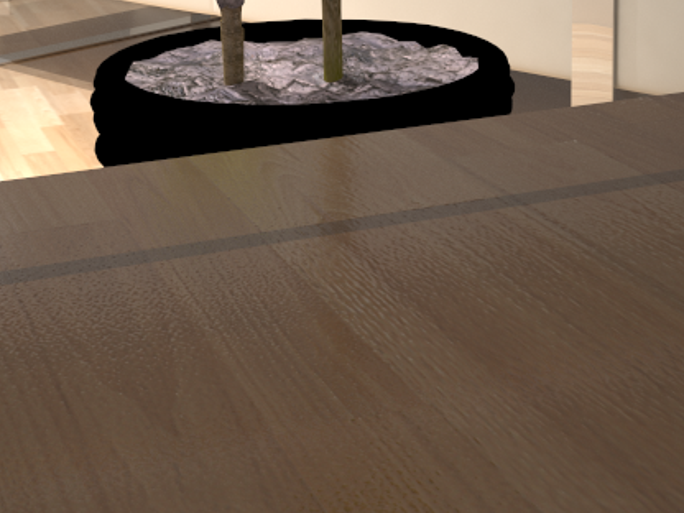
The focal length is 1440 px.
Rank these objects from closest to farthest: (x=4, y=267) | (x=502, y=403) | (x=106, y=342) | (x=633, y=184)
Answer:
(x=502, y=403) < (x=106, y=342) < (x=4, y=267) < (x=633, y=184)

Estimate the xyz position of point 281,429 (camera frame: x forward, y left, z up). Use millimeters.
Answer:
(382, 16, -44)

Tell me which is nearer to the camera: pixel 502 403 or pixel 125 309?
pixel 502 403

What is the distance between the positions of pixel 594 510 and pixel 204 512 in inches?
3.5

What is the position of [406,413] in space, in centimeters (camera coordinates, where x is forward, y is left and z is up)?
(39, -2, -4)

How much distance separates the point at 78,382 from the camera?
41 cm

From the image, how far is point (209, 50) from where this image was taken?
1377 mm

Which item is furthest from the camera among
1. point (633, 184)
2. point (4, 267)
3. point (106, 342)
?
point (633, 184)

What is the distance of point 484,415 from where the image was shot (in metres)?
0.39

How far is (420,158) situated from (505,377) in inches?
8.2

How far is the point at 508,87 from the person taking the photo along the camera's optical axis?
4.09 feet

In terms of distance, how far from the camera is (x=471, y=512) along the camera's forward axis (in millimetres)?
343

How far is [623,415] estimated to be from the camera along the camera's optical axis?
386 mm

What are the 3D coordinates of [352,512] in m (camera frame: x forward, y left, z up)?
(0.34, 0.00, -0.06)

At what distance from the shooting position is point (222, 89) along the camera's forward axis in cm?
122

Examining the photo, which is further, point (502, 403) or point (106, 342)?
point (106, 342)

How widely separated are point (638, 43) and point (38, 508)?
1467mm

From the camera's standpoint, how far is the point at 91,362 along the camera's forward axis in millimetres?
422

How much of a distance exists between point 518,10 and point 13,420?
151 centimetres

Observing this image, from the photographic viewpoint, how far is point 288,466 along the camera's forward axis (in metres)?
0.36

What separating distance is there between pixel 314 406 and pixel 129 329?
0.08 meters

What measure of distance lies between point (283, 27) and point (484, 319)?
3.37 feet

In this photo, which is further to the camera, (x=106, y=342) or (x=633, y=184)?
(x=633, y=184)
